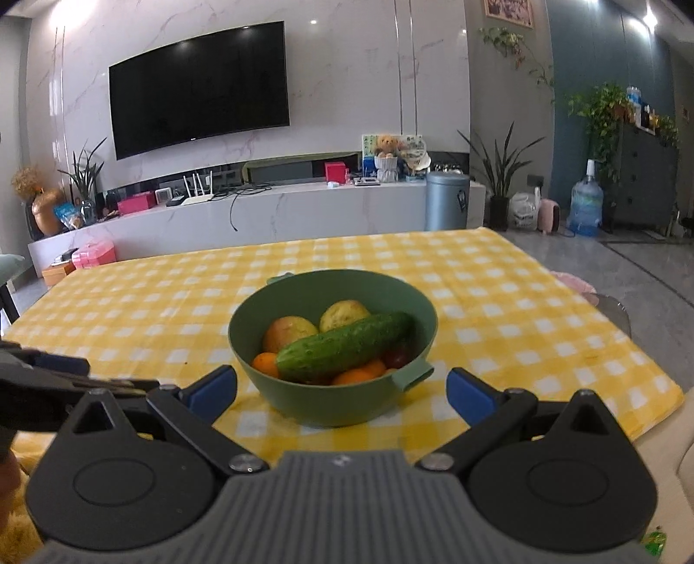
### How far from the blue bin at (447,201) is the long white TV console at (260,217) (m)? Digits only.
1.042

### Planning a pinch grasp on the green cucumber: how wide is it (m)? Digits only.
0.035

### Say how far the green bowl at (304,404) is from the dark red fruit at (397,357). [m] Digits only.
0.118

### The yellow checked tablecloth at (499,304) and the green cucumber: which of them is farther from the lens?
yellow checked tablecloth

